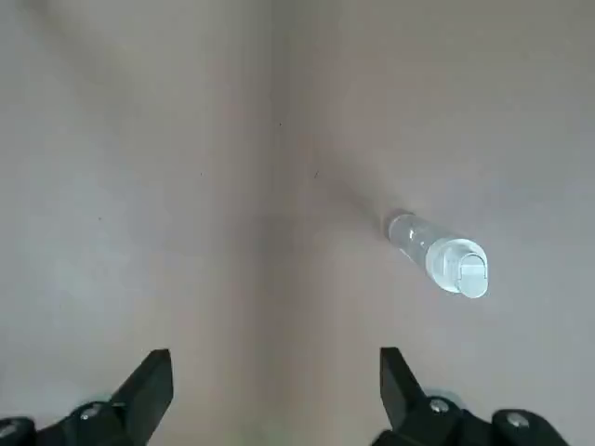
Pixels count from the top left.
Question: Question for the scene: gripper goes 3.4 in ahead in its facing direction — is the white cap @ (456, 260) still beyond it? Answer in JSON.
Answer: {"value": true}

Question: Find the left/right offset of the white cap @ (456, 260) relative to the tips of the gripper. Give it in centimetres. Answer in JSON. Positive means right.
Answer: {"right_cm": 16.8}

